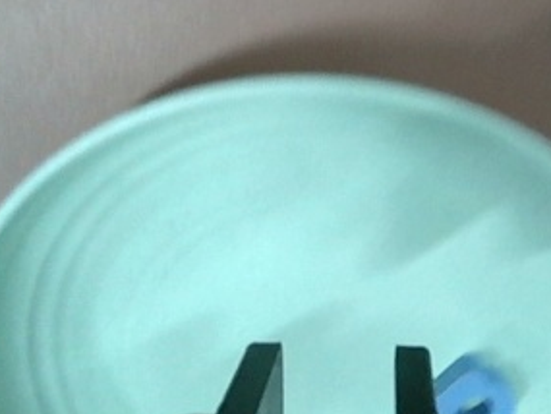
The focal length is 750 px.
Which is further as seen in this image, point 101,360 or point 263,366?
point 101,360

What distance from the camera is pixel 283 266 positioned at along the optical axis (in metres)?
0.212

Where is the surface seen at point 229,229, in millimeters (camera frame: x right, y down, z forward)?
(-12, 6, 209)

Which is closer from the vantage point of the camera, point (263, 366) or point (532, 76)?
point (263, 366)

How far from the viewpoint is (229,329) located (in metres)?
0.225

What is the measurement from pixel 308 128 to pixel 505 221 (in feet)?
0.190

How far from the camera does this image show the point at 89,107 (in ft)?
0.668

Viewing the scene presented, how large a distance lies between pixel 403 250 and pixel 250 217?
42 mm

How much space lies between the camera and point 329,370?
0.226 metres

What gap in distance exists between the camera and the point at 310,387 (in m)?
0.230

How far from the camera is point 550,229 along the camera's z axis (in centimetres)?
19.1

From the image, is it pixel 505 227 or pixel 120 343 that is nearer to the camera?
pixel 505 227

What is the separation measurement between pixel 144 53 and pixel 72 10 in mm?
20

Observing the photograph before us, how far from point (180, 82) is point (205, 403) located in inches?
3.95

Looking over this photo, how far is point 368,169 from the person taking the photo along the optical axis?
0.195 metres

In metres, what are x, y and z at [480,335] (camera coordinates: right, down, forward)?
(0.059, 0.037, 0.213)

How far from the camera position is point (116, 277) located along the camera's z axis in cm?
22.1
